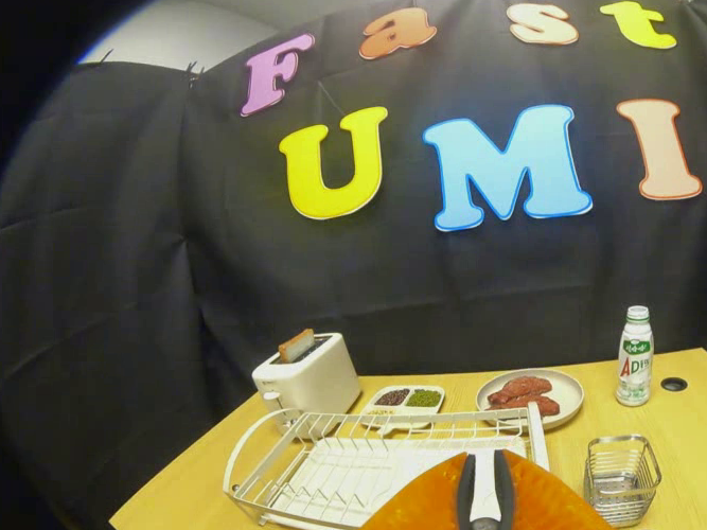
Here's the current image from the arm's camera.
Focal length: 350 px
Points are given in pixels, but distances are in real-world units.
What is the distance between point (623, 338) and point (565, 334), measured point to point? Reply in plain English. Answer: The Euclidean distance from point (623, 338) to point (565, 334) measures 9.4 inches.
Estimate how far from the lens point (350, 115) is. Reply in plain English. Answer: The range from the camera to point (350, 115) is 33.0 inches.
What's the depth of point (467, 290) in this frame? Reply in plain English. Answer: Point (467, 290) sits 29.3 inches from the camera.
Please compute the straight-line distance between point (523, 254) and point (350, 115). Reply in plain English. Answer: The distance of point (523, 254) from point (350, 115) is about 23.5 inches.
